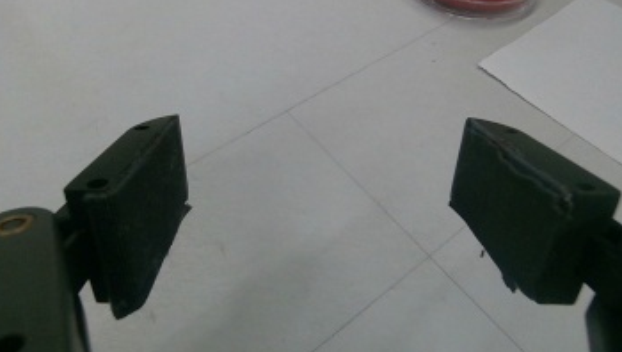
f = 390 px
From the camera, how far is the paper @ (598,84)? Tell me briefly.

Around 7.7 inches.

Which one is closer to the lens, pixel (169,184) or pixel (544,240), in this image? Answer in a sentence.

Pixel (544,240) is closest.

So how far away from us is pixel (402,109) in this picture? Tell me briefly.

Around 7.3 inches.

Give the depth of pixel (235,98) relative to the camera. Answer in a sentence.

The depth is 7.3 inches.

